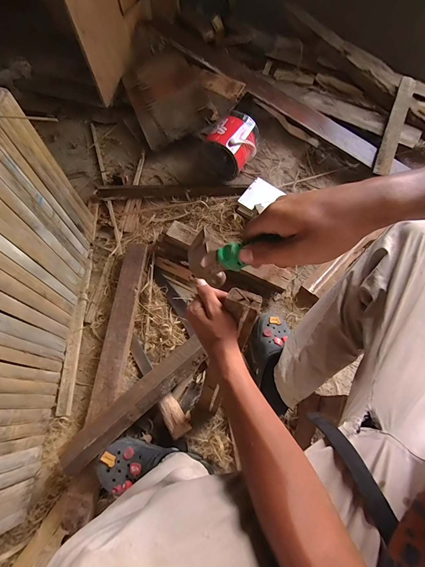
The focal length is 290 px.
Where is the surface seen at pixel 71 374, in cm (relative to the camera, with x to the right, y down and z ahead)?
(-36.1, 23.3, 73.2)

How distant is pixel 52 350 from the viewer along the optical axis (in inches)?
27.54

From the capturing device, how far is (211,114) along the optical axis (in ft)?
3.299

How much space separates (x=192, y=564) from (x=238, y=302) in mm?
273

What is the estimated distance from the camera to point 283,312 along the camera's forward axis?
829 millimetres

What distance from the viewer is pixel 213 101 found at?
101.5 centimetres

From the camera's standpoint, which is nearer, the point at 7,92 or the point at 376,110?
the point at 7,92

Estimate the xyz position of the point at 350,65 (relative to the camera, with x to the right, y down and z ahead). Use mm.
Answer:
(521, -823, 1080)

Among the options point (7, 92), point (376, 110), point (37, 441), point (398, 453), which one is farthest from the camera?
point (376, 110)

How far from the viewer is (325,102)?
1.062 m

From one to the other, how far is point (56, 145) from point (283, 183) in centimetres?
88.4

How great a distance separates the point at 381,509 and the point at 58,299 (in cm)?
73.5

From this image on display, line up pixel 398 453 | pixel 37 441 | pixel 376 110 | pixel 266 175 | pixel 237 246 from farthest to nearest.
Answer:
pixel 376 110 → pixel 266 175 → pixel 37 441 → pixel 398 453 → pixel 237 246

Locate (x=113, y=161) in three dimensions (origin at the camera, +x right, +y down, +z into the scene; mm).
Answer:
(-372, -456, 1070)

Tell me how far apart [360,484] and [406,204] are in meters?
0.317

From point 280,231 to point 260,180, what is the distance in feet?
2.491

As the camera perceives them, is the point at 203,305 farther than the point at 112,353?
No

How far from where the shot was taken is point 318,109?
3.444ft

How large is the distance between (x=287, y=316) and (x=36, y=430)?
0.679 metres

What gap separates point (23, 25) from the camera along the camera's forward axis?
3.809ft

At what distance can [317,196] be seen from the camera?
9.78 inches

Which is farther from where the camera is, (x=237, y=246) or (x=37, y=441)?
(x=37, y=441)

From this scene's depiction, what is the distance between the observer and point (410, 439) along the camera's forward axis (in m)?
0.365
